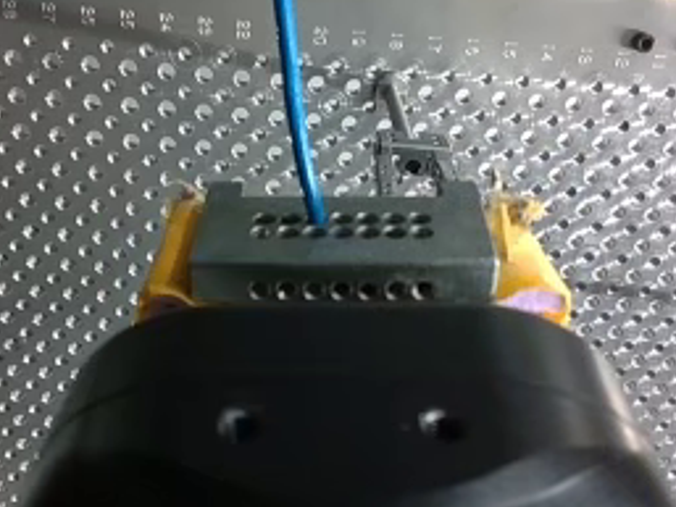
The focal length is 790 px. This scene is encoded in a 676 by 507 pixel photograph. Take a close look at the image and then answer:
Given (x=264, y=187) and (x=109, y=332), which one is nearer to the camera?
(x=264, y=187)

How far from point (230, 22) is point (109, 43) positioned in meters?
0.07

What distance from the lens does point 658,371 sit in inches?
20.34

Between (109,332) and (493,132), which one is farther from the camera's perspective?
(109,332)

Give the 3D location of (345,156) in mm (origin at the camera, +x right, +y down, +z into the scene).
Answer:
(4, -55, 450)

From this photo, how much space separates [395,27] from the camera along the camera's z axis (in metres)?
0.42

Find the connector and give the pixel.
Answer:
[340,256]

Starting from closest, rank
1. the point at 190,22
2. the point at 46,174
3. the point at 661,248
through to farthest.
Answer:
the point at 190,22
the point at 46,174
the point at 661,248

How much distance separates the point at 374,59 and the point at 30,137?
0.638 ft

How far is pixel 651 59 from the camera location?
0.43m

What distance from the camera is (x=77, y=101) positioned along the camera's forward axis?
428mm

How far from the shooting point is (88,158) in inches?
17.42

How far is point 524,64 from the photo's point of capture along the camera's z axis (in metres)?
0.43

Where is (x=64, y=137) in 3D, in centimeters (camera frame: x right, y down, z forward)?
(-15.3, -6.5, 44.0)

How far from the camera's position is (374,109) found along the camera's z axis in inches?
17.14

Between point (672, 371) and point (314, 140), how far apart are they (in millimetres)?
279

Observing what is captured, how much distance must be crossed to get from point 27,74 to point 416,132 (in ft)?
0.70

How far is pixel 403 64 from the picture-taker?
424 millimetres
